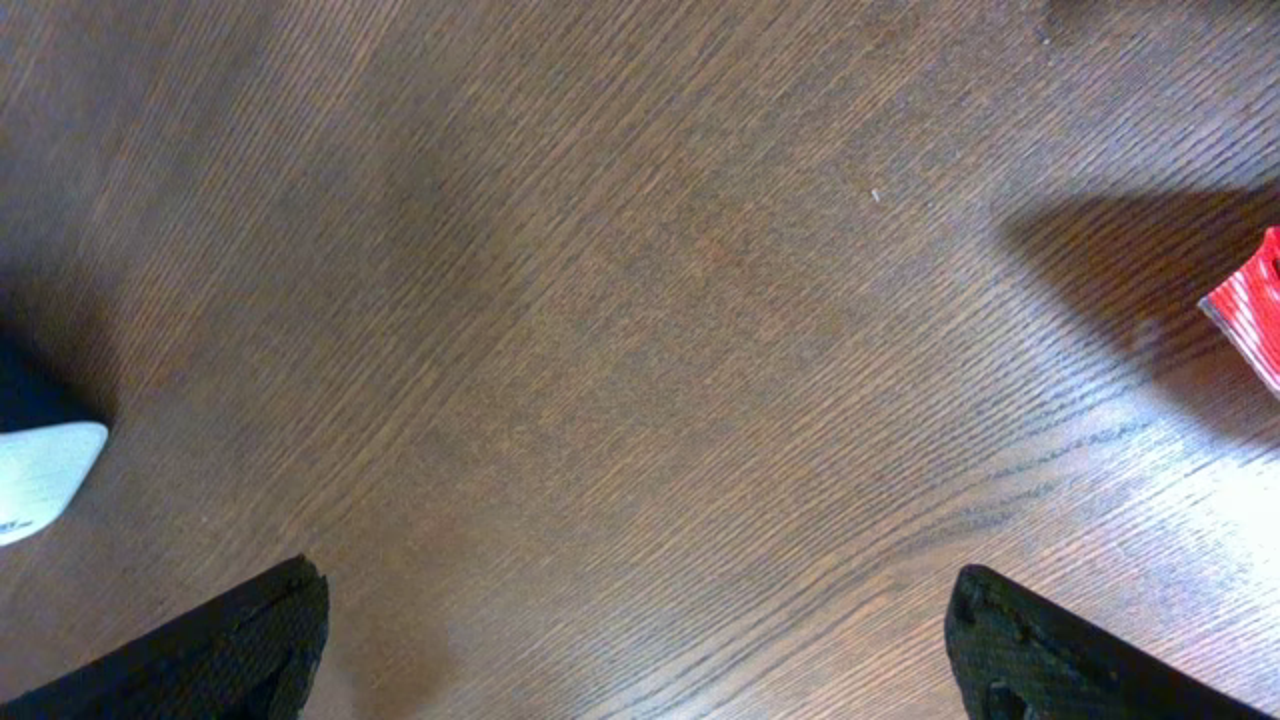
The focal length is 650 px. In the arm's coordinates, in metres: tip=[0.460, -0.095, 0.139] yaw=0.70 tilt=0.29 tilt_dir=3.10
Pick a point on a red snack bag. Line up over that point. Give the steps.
Red snack bag: at (1243, 307)
Where the gripper would land: (723, 363)
Offset right in the image ≈ 0.127 m
Offset up in the image ≈ 0.031 m
Image right, in the arm's axes = (cos(yaw), sin(yaw)) = (cos(0.70), sin(0.70)) = (0.765, 0.644)
Image up, in the arm's axes = (-sin(yaw), cos(yaw)) = (-0.644, 0.765)
Move = offset right · image right + offset up · image up = 0.127 · (0.765, 0.644) + 0.031 · (-0.644, 0.765) = (0.077, 0.106) m
Target = tip + move = (0.460, -0.095) + (0.077, 0.106) = (0.537, 0.011) m
Length of the move = √(0.077² + 0.106²) = 0.131 m
Lined up already (within 0.02 m)? 0.131 ≥ 0.02, so no
